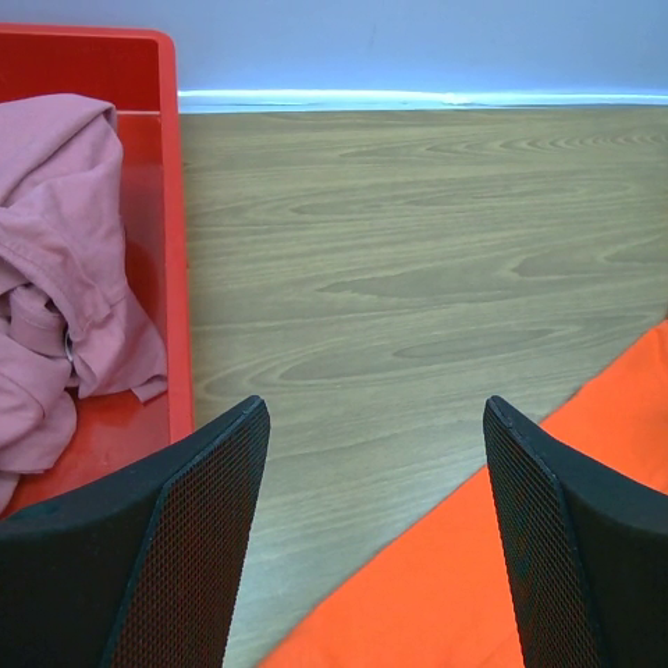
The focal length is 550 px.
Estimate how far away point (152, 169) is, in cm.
50.3
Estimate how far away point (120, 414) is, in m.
0.387
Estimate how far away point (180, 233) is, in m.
0.386
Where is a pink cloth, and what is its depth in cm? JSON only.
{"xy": [48, 319], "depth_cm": 33.0}
